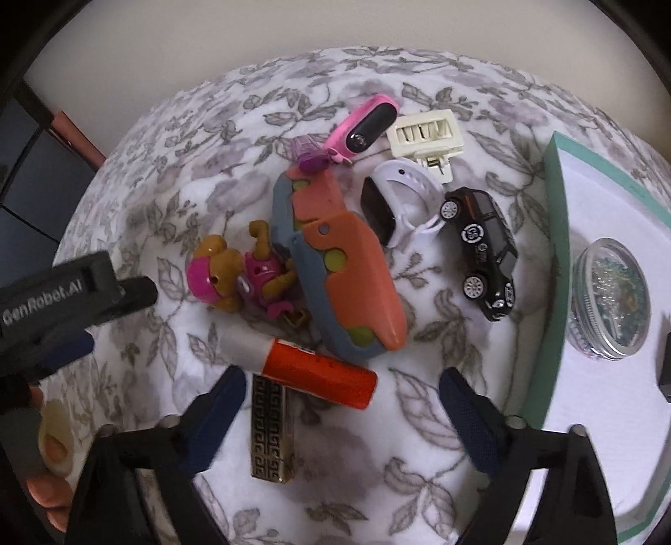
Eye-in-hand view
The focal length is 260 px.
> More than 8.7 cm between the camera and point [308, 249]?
Yes
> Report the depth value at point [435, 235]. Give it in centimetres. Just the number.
13.7
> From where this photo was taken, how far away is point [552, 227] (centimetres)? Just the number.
12.4
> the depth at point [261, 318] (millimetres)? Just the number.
154
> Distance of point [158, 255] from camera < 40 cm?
Yes
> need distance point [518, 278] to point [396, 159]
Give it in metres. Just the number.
0.107
